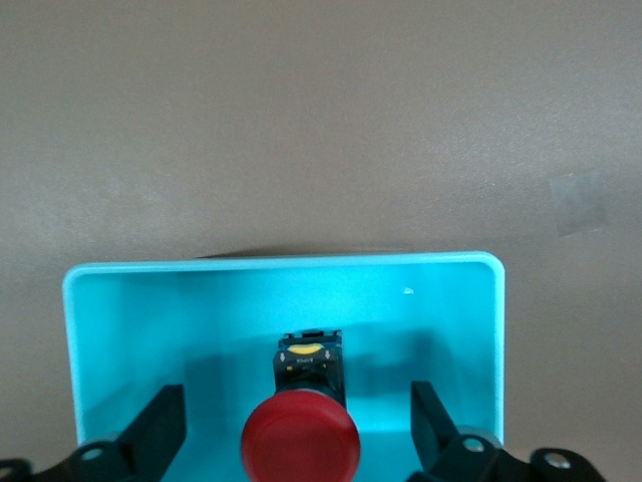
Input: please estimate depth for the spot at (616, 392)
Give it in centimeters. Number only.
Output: 19.6
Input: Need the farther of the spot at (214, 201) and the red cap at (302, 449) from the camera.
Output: spot at (214, 201)
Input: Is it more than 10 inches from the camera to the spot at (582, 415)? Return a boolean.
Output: False
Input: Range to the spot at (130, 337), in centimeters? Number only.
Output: 15.4
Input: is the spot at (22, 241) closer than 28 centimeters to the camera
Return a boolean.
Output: True
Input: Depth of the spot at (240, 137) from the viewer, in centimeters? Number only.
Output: 19.1
